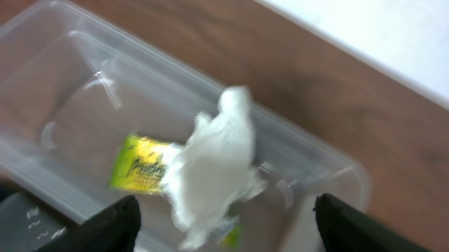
[request] How far sideways must you move the gripper to be aligned with the yellow-green wrapper at (139, 170)?
[reply] Left: 9.6 cm.
[request] How far ahead of the fingertips, along the approach axis, is the yellow-green wrapper at (139, 170)?
[reply] 13.3 cm.
